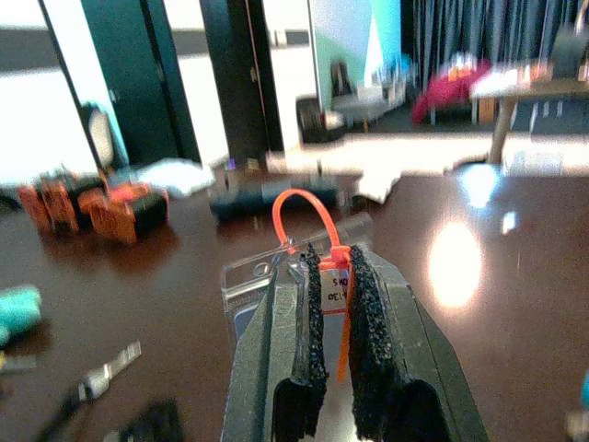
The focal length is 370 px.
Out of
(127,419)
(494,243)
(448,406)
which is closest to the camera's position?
(448,406)

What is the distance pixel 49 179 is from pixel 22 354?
1.228 ft

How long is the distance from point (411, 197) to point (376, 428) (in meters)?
0.464

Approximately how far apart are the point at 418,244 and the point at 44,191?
0.560m

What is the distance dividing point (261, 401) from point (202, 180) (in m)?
0.679

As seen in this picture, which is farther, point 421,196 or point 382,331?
point 421,196

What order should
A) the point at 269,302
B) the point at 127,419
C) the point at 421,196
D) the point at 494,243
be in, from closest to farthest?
1. the point at 269,302
2. the point at 127,419
3. the point at 494,243
4. the point at 421,196

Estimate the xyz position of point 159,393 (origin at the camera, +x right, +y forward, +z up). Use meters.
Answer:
(-0.095, 0.261, -0.124)

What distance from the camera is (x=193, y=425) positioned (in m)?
0.231

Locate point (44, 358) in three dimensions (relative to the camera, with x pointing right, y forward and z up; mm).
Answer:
(-214, 317, -121)

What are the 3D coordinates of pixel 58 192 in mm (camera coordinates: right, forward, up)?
(-365, 572, 37)

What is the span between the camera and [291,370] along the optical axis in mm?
68

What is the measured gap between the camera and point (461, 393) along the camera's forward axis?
64mm

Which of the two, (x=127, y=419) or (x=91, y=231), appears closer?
(x=127, y=419)

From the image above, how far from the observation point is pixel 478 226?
16.35 inches

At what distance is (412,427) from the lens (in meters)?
0.072

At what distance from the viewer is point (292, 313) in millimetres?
77

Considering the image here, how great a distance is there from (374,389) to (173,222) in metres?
0.546

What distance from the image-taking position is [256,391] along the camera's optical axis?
0.215ft

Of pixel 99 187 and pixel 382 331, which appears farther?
pixel 99 187

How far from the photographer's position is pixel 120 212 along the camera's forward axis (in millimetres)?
510

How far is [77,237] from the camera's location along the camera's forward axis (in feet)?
1.905
